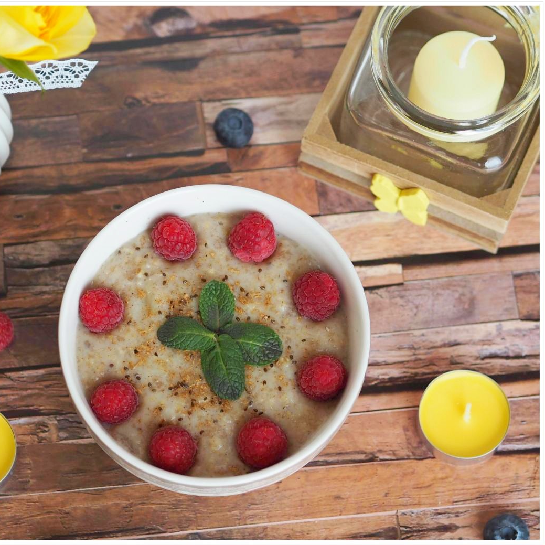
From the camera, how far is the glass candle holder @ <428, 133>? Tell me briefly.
47.5 centimeters from the camera.
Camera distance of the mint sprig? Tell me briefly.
The camera is 46.4 centimeters from the mint sprig.
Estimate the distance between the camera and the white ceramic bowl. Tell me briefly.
48.2 centimeters.
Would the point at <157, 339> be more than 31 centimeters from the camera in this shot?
Yes
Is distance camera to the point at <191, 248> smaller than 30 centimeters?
No
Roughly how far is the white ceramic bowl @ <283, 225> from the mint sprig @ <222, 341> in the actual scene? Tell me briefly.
I'd say 5.9 centimeters.
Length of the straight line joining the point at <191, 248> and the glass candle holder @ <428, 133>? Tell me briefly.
About 11.2 centimeters.
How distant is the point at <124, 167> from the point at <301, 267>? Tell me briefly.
My estimate is 11.0 centimeters.
